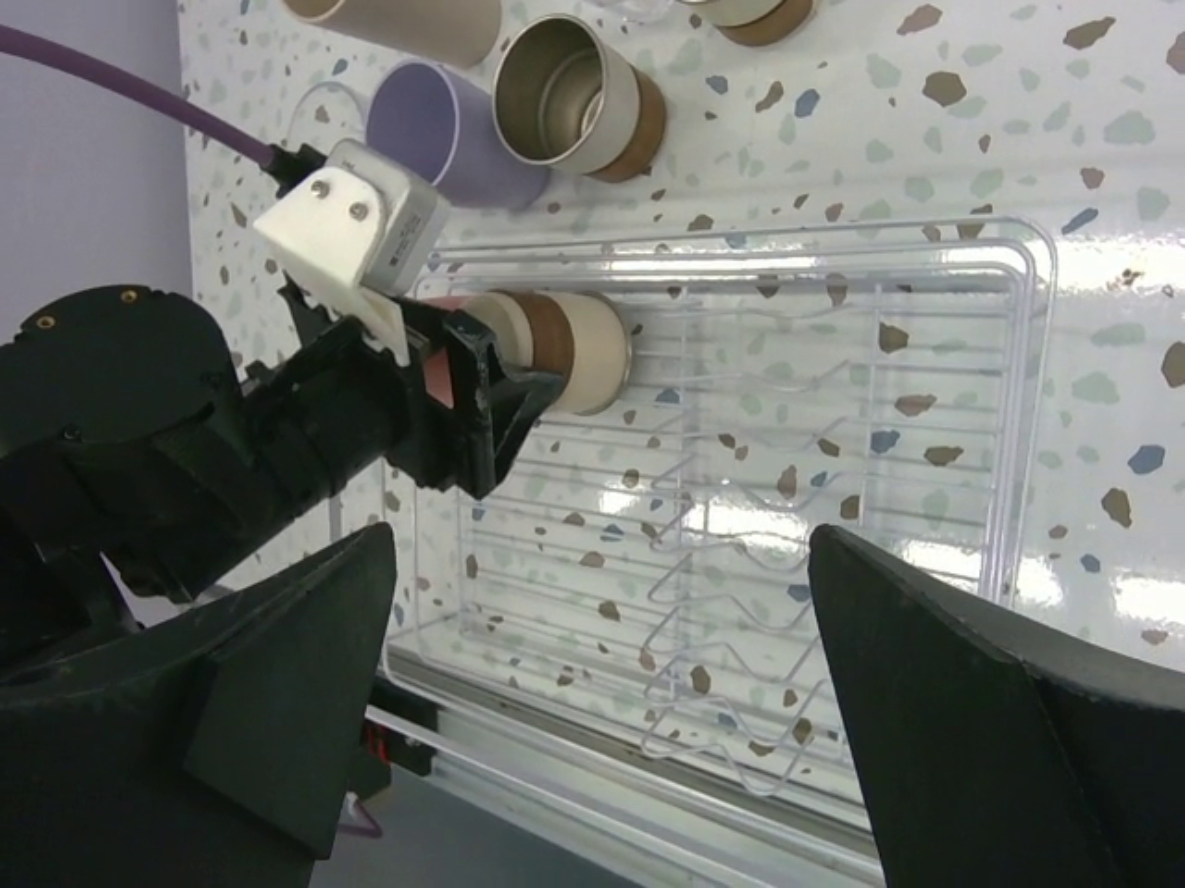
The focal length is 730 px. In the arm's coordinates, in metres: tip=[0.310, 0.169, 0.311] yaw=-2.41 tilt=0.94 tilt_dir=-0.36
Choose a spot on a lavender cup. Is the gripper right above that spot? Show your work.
Lavender cup: at (430, 121)
Spot straight below the gripper: (894, 451)
Offset right in the image ~ -0.270 m
Offset up in the image ~ 0.206 m
Image right, in the arm's axes = (cos(yaw), sin(yaw)) = (cos(-2.41), sin(-2.41)) = (-0.744, -0.668)
Image up, in the arm's axes = (-sin(yaw), cos(yaw)) = (0.668, -0.744)
Move = offset right * image right + offset up * image up = -0.270 * (-0.744, -0.668) + 0.206 * (0.668, -0.744) = (0.338, 0.027) m
Target = tip + move = (0.310, 0.169) + (0.338, 0.027) = (0.648, 0.196) m
Length of the move = sqrt(0.338**2 + 0.027**2) = 0.339 m
Lined up (within 0.02 m)? 0.339 >= 0.02, so no
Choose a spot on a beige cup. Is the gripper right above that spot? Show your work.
Beige cup: at (578, 111)
Spot straight below the gripper: (894, 451)
Offset right in the image ~ -0.191 m
Offset up in the image ~ 0.213 m
Image right, in the arm's axes = (cos(yaw), sin(yaw)) = (cos(-2.41), sin(-2.41)) = (-0.744, -0.668)
Image up, in the arm's axes = (-sin(yaw), cos(yaw)) = (0.668, -0.744)
Move = offset right * image right + offset up * image up = -0.191 * (-0.744, -0.668) + 0.213 * (0.668, -0.744) = (0.284, -0.031) m
Target = tip + move = (0.310, 0.169) + (0.284, -0.031) = (0.594, 0.138) m
Length of the move = sqrt(0.284**2 + (-0.031)**2) = 0.286 m
Lined up (within 0.02 m)? 0.286 >= 0.02, so no
